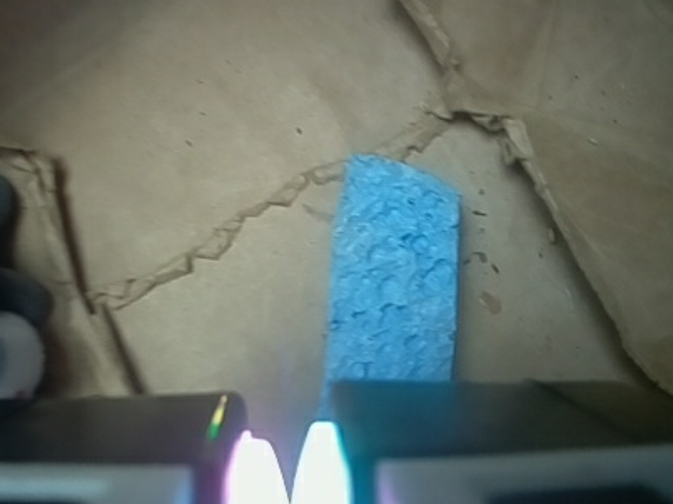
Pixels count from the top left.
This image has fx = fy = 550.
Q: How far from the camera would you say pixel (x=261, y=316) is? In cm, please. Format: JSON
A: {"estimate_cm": 12.9}
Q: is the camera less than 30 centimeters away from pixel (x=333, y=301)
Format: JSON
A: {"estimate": true}
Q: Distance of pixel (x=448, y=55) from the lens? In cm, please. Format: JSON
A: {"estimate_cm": 12.7}
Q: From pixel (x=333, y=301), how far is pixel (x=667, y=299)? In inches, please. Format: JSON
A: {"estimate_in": 2.8}
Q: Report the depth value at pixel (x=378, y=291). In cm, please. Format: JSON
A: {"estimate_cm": 11.2}
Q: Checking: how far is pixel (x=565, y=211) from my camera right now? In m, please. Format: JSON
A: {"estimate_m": 0.124}
